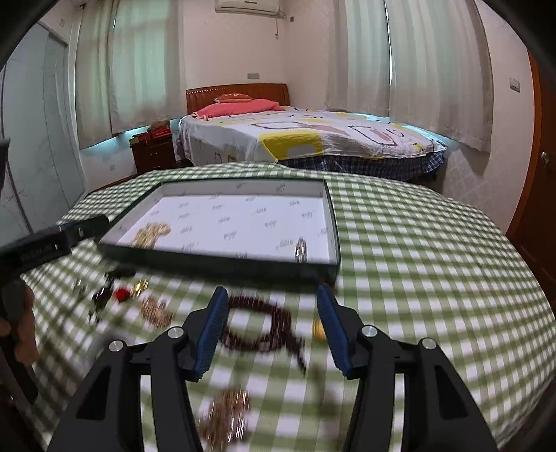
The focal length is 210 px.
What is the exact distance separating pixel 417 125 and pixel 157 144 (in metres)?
2.358

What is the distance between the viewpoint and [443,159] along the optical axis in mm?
1086

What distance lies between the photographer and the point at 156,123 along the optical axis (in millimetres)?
1770

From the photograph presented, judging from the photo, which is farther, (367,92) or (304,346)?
(367,92)

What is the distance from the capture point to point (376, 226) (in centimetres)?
29.4

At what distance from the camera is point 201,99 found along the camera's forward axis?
202.1cm

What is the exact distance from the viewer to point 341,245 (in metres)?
0.261

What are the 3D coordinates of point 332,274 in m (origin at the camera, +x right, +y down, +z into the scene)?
(0.058, 0.034, 0.193)

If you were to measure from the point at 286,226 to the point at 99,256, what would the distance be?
301 millimetres

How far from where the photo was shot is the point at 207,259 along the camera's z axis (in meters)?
0.204

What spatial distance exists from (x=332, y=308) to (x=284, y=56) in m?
3.308

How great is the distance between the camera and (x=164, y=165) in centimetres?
196.1

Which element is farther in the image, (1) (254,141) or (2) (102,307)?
(1) (254,141)

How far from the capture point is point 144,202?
348mm

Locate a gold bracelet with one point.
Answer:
(226, 421)

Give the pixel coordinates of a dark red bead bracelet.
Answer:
(264, 327)

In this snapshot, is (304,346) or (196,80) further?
(196,80)

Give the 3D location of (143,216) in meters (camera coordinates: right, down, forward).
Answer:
(-0.237, -0.041, 0.345)

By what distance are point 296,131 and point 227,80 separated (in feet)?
7.488
